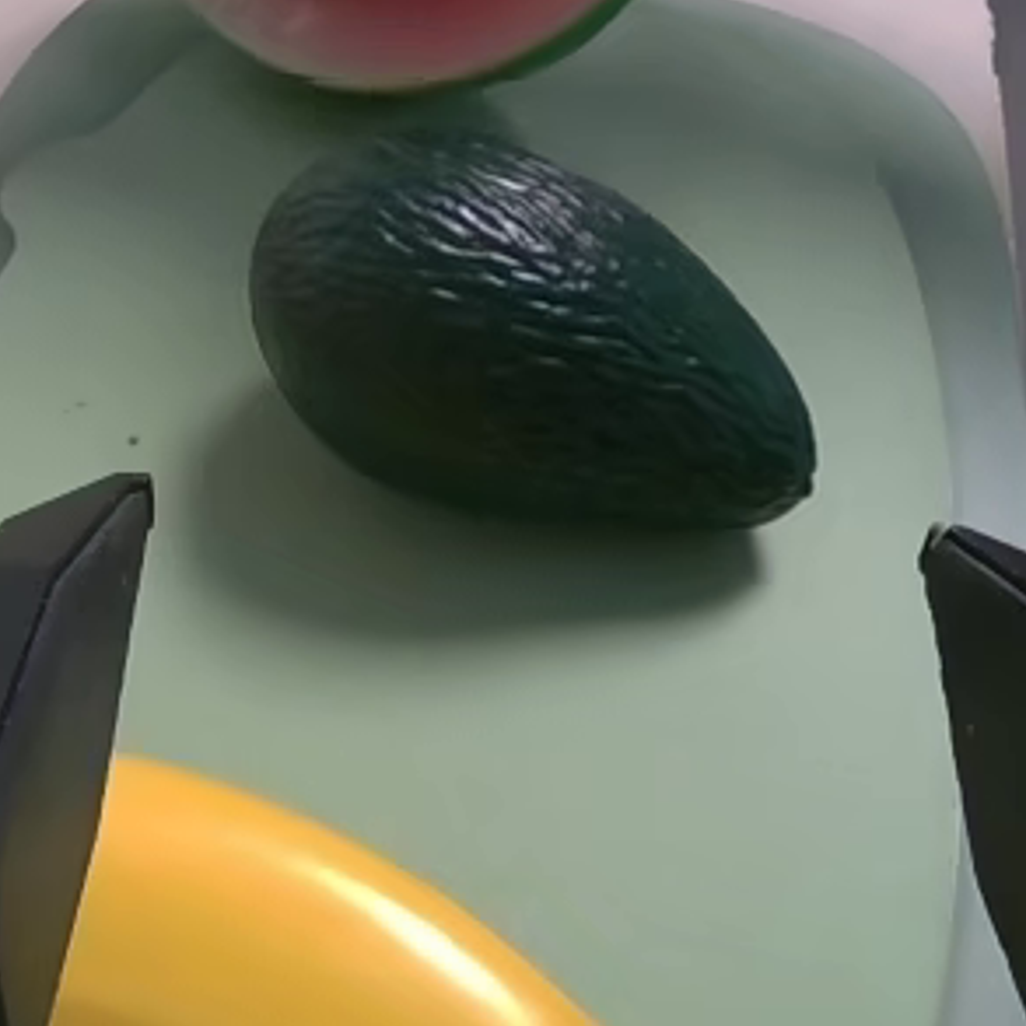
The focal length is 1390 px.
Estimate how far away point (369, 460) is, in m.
0.230
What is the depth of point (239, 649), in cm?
22.5
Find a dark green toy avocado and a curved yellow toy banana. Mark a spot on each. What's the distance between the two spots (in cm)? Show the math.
Dark green toy avocado: pixel (488, 330), depth ≈ 21.5 cm
Curved yellow toy banana: pixel (257, 964), depth ≈ 15.6 cm
Offset in the image plane ≈ 8.3 cm
Depth offset = 21.5 − 15.6 = 5.9 cm
Distance = √(offset in the image plane² + depth offset²) = √(8.3² + 5.9²) = 10.2 cm
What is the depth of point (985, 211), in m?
0.313
